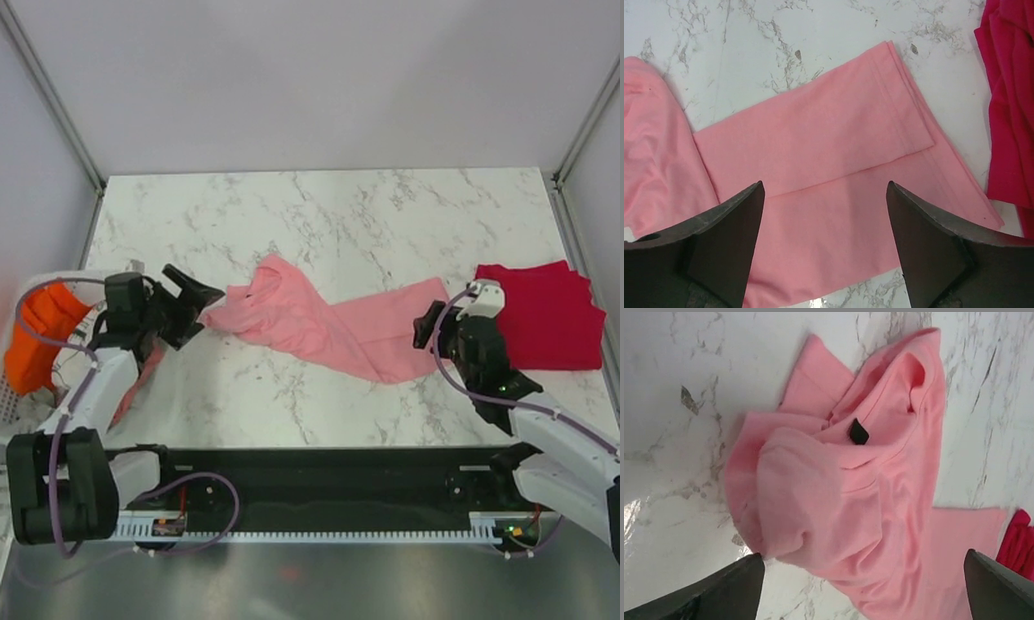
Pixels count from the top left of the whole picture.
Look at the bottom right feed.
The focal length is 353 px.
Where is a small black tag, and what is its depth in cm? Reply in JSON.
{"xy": [858, 431], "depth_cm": 25.1}
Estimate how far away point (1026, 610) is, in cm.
9.1
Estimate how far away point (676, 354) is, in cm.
16.9
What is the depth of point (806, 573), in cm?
27.9
